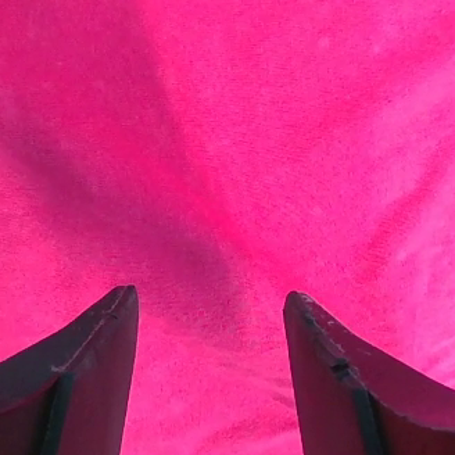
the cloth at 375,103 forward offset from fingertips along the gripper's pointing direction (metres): 0.064
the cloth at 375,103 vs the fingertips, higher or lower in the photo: higher
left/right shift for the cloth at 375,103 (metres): 0.052 to the right
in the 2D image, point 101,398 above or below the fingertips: below
